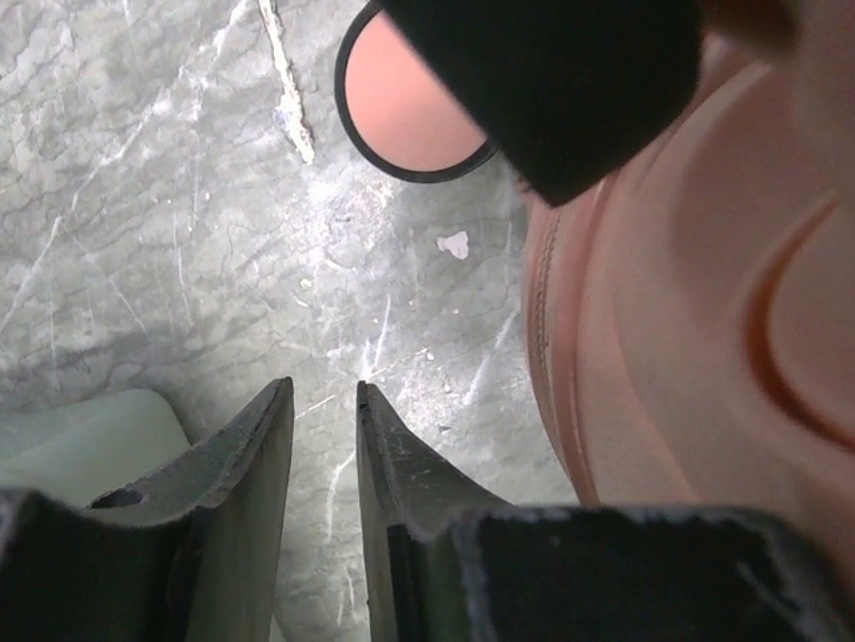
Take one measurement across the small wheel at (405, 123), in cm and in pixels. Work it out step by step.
Physical size ~ 5.0 cm
Opposite edges: (341, 46), (452, 179)
Size in pixels = sqrt((452 - 341)**2 + (179 - 46)**2) = 173 px
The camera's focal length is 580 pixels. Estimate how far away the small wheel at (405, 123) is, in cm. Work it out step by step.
Distance from the camera = focal length * physical size / size in pixels = 580 * 5.0 / 173 = 16.8 cm
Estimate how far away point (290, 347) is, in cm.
25.5
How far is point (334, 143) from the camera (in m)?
0.222
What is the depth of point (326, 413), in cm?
26.4
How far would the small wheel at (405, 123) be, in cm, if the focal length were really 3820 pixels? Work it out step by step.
Distance from the camera = focal length * physical size / size in pixels = 3820 * 5.0 / 173 = 110.4 cm
